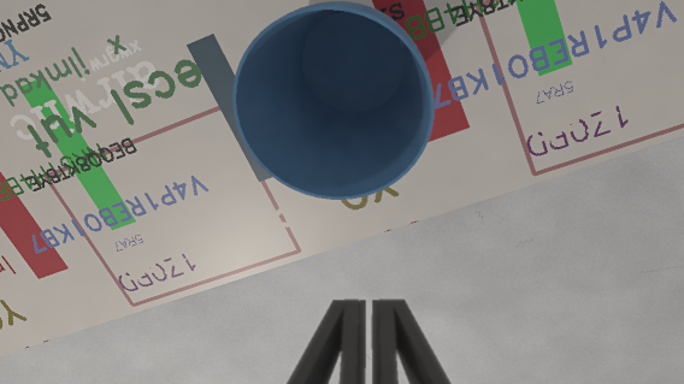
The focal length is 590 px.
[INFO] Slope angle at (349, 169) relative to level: 83°
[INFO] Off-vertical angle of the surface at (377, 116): 15°
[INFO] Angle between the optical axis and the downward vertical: 27°
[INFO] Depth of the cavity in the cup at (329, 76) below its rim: 2.1 inches
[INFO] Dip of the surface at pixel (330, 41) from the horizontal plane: 0°
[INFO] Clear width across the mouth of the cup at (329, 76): 2.2 inches
